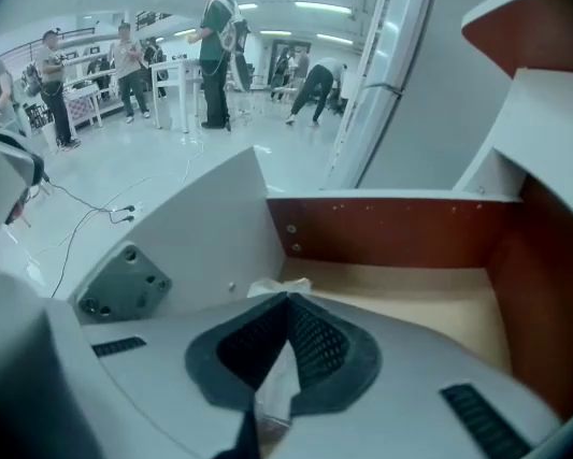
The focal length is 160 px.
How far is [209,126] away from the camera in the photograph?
158.5 cm

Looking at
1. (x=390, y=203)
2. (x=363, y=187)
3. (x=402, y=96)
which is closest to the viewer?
(x=390, y=203)

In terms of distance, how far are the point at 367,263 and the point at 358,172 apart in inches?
13.87

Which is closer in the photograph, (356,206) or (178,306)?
(178,306)

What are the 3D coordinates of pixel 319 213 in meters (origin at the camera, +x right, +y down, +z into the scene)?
(0.033, -0.016, 0.155)

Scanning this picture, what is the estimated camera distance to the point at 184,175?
1.00 meters

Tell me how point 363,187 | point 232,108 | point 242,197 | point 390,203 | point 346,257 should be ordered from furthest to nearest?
point 232,108 → point 363,187 → point 346,257 → point 242,197 → point 390,203

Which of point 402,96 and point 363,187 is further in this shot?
point 363,187

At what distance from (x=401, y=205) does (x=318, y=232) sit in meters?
0.09

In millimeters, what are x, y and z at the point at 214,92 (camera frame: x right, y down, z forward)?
(-781, -1424, 1292)

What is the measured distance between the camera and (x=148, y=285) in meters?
0.07

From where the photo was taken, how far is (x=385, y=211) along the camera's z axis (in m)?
0.13

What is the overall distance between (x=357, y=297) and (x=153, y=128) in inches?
104.10

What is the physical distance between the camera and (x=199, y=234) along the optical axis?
0.335ft

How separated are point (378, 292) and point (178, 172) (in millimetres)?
1325

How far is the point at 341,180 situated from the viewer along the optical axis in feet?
1.71

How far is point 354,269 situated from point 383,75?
429mm

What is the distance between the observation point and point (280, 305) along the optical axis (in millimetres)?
97

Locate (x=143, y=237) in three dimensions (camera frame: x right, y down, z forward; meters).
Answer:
(-0.074, 0.005, 0.069)

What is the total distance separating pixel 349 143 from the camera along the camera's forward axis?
1.761 ft

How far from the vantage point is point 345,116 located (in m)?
0.73

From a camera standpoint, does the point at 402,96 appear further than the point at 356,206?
Yes

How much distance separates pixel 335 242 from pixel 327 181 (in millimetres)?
957
